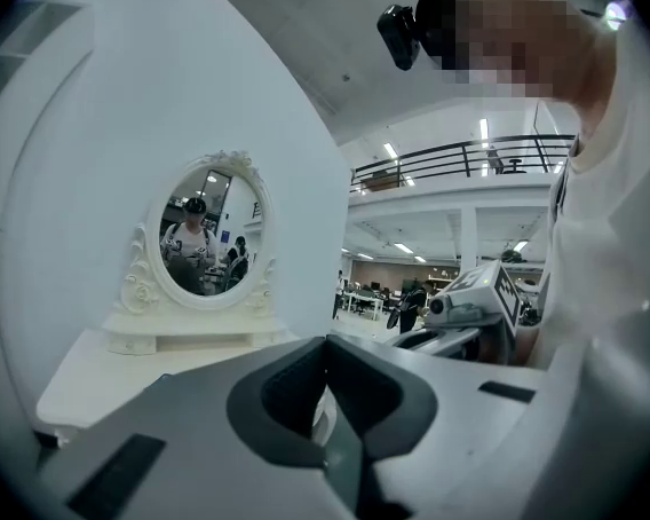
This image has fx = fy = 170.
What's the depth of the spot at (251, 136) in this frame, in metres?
The spot at (251, 136) sits about 0.702 m away.
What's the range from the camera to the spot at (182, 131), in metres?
It's about 0.480 m away.
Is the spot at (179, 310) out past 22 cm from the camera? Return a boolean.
true
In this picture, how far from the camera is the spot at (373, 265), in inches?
218.1 in or so.
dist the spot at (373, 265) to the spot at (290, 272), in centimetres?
Best guess: 491.5 cm.
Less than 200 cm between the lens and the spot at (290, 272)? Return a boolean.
true
